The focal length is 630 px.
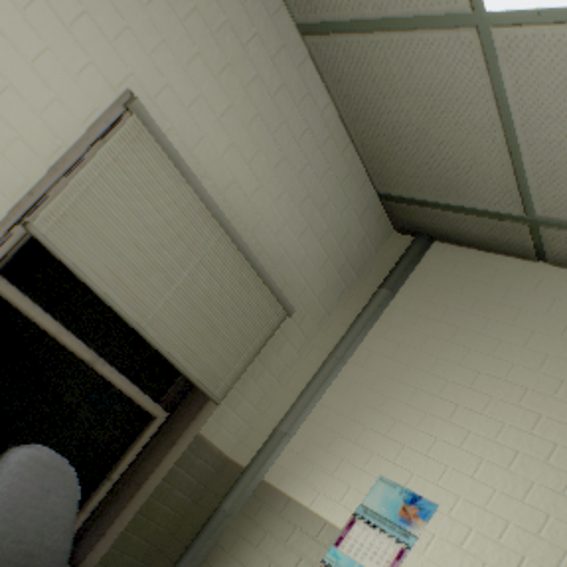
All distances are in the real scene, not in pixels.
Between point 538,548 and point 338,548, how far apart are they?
34.3 inches

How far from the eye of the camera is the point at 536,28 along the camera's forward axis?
2.31 metres

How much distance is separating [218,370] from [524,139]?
1747 mm

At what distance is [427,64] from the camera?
2.77 m

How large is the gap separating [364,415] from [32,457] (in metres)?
1.69

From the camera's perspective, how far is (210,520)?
3.09 meters

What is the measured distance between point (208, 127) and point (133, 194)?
1.61ft

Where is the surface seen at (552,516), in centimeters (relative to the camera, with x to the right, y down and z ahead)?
(108, 93, 234)

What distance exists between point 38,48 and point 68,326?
109 centimetres

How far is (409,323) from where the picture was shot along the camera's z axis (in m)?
3.40

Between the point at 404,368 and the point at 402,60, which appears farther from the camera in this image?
the point at 404,368

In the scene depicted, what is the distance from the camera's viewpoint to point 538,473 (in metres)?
2.49

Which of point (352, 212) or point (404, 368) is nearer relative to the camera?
point (404, 368)

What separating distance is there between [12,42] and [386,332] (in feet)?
6.85

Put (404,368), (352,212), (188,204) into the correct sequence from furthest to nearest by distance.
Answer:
(352,212)
(404,368)
(188,204)

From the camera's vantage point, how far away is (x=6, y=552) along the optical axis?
70.9 inches

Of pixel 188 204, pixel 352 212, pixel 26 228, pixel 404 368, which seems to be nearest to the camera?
pixel 26 228

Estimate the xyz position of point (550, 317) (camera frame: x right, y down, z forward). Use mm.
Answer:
(1297, 173, 2984)

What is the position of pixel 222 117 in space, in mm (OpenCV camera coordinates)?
(-254, -697, 2999)

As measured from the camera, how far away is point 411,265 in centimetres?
363

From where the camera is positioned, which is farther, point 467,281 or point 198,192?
point 467,281

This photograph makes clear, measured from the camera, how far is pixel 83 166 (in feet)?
8.54

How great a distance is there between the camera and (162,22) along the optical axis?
274 centimetres
